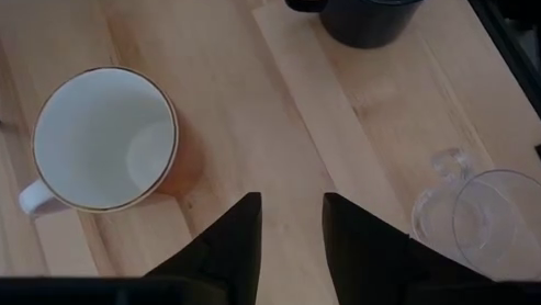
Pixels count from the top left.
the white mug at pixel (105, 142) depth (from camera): 22.7 cm
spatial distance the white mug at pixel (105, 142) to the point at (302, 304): 20.9 cm
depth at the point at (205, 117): 33.9 cm
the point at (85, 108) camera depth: 22.5 cm
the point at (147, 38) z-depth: 35.5 cm
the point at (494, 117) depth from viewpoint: 32.8 cm
